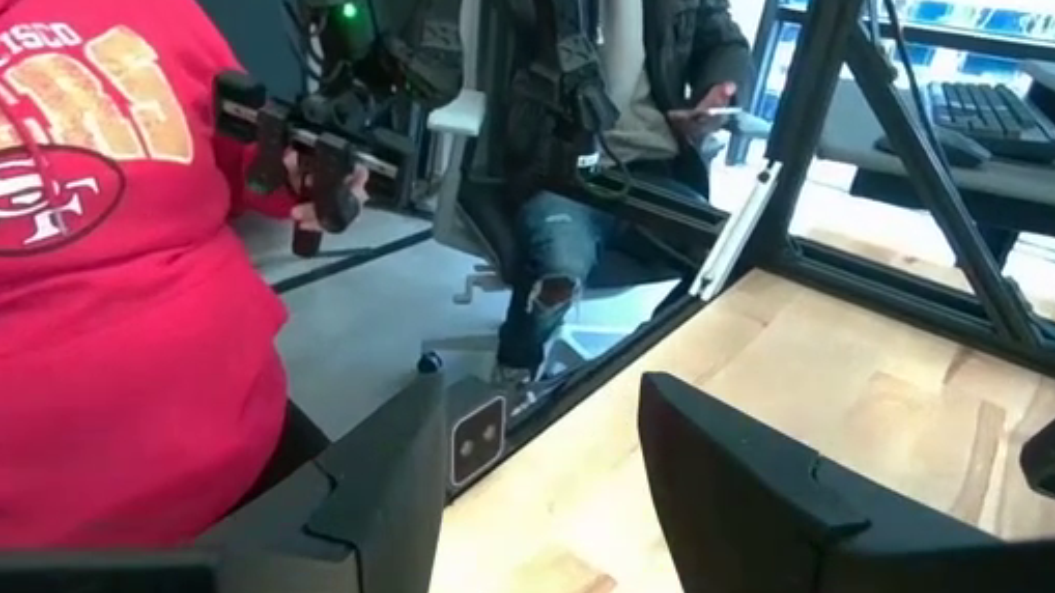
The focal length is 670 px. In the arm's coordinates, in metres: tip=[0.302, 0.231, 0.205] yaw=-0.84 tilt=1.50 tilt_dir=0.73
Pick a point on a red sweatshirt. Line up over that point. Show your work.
Red sweatshirt: pixel (50, 386)
Where the gripper would land: below the image
Gap right in the image ≈ -0.246 m
Gap up in the image ≈ 0.223 m
Image right, in the arm's axes = (cos(yaw), sin(yaw)) = (cos(-0.84), sin(-0.84)) = (0.667, -0.745)
Image up, in the arm's axes = (-sin(yaw), cos(yaw)) = (0.745, 0.667)
Move = gap right × image right + gap up × image up = -0.246 × (0.667, -0.745) + 0.223 × (0.745, 0.667) = (0.002, 0.332) m
Target = tip + move = (0.302, 0.231) + (0.002, 0.332) = (0.304, 0.563) m
Distance to move = √(0.002² + 0.332²) = 0.332 m
Lined up before moving (within 0.02 m)? 0.332 ≥ 0.02, so no
